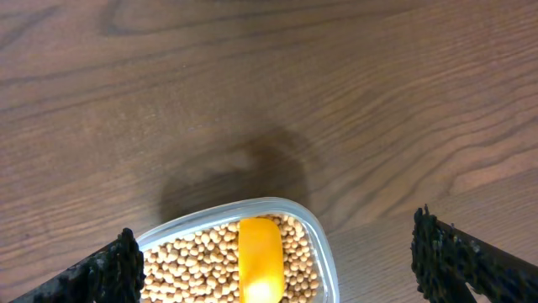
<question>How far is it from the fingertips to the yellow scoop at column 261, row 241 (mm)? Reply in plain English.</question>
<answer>From the end effector fingertips to the yellow scoop at column 261, row 241 it is 105 mm.</answer>
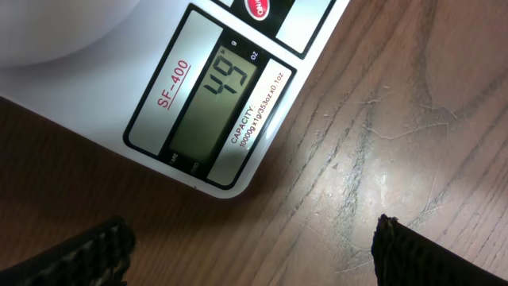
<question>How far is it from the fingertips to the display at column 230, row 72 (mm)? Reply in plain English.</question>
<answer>From the end effector fingertips to the display at column 230, row 72 it is 72 mm.</answer>
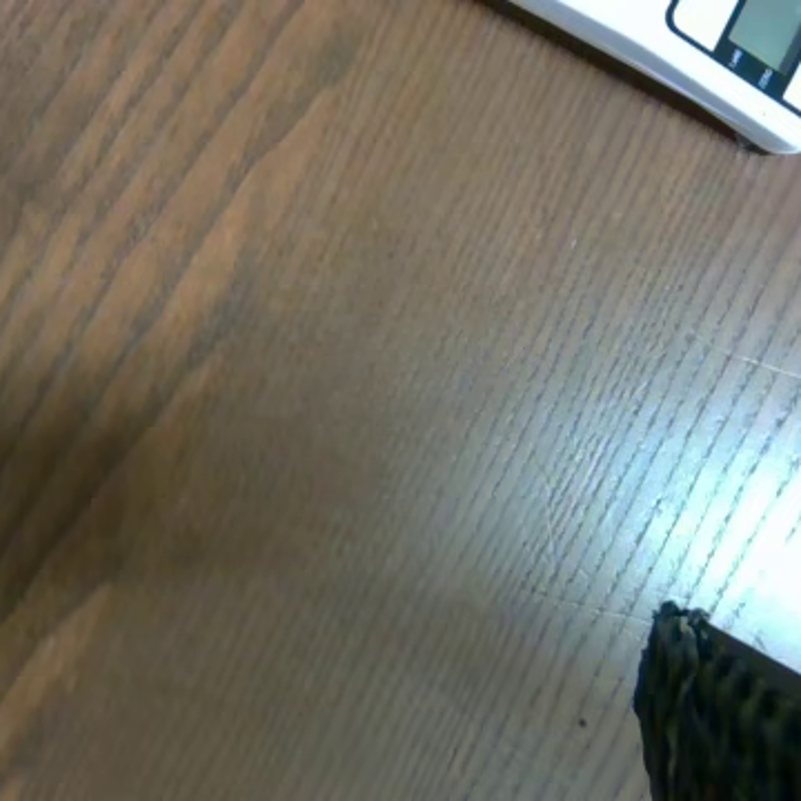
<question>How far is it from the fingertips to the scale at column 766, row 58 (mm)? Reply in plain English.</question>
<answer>From the end effector fingertips to the scale at column 766, row 58 it is 211 mm.</answer>
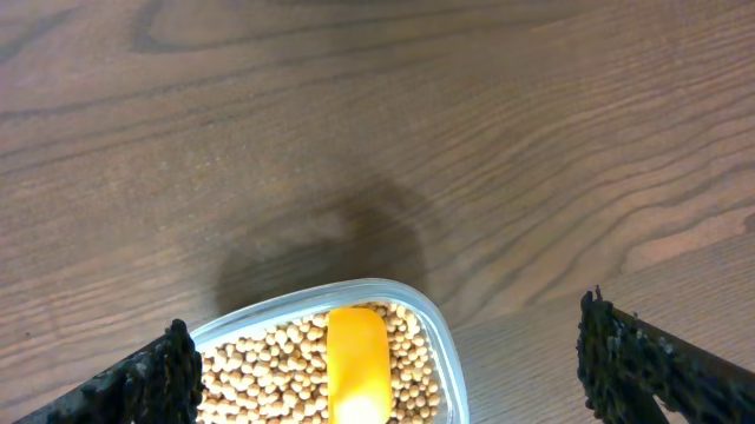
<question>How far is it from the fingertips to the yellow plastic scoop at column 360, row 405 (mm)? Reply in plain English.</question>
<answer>From the end effector fingertips to the yellow plastic scoop at column 360, row 405 it is 105 mm.</answer>
